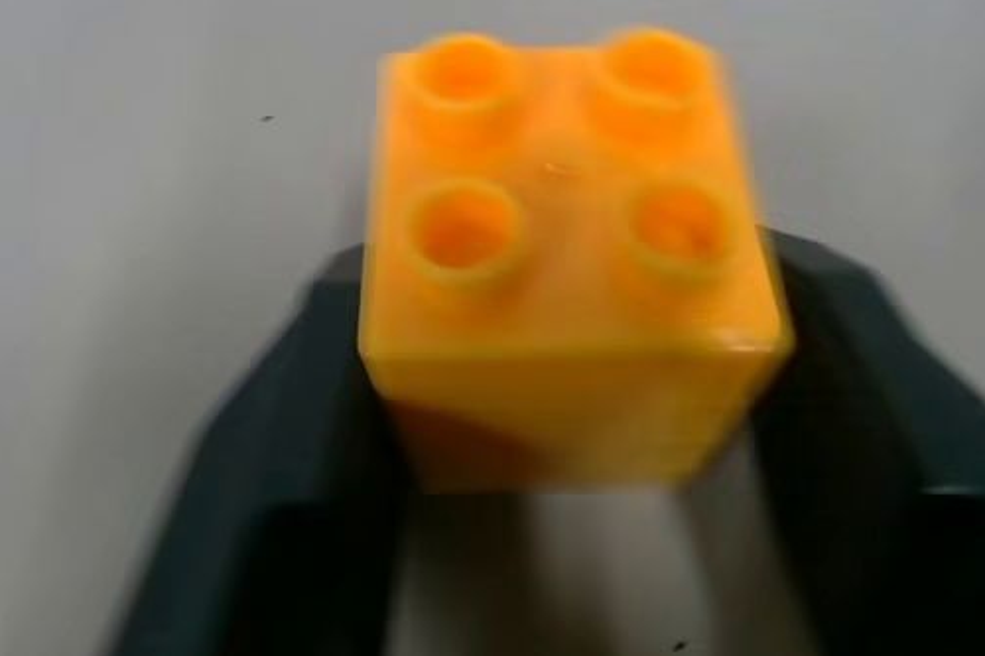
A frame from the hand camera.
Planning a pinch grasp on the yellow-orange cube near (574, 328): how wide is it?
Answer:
3.6 cm
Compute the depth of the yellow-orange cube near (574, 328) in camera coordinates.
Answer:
6.5 cm
